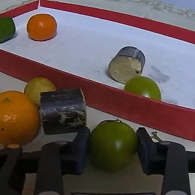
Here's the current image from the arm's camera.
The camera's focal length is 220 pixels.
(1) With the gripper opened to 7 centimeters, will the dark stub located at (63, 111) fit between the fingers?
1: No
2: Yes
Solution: 2
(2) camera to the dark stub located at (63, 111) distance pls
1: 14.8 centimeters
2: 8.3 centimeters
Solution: 1
